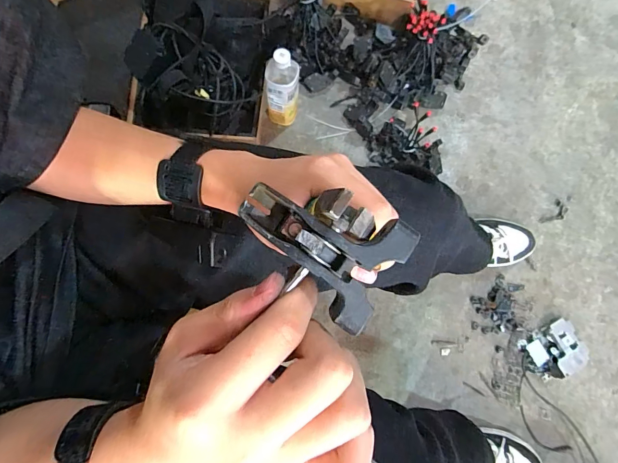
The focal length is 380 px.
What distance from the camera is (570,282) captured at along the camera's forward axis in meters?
0.818

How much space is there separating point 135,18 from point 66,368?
0.816 meters

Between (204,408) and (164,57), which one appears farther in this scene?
(164,57)

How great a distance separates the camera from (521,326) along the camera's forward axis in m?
0.784

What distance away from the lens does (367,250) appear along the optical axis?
0.151 meters

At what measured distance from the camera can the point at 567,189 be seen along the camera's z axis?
861 millimetres

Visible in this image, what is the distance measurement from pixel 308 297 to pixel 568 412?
2.818ft

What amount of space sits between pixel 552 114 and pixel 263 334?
101.9 cm

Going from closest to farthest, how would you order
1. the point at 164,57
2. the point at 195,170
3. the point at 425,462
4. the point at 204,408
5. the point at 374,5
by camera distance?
the point at 204,408 < the point at 195,170 < the point at 425,462 < the point at 164,57 < the point at 374,5

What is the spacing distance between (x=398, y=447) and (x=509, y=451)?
51.8 cm

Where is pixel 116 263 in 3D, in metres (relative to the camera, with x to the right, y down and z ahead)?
(-0.187, 0.031, 0.365)

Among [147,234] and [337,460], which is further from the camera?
[147,234]

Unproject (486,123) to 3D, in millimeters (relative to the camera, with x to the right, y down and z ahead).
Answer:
(419, -255, 897)

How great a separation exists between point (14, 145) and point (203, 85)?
1.582ft

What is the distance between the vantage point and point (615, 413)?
30.16 inches

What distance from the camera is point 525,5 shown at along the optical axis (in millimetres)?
970

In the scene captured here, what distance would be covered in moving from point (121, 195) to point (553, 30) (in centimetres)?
112.0

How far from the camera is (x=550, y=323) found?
784mm

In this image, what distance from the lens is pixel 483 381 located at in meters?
0.770

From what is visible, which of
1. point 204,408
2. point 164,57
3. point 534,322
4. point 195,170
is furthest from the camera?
point 534,322

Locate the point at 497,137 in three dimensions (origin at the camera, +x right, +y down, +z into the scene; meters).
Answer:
(0.443, -0.221, 0.892)

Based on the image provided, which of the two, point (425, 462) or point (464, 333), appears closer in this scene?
point (425, 462)

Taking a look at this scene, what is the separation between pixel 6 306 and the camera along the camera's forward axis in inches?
12.18
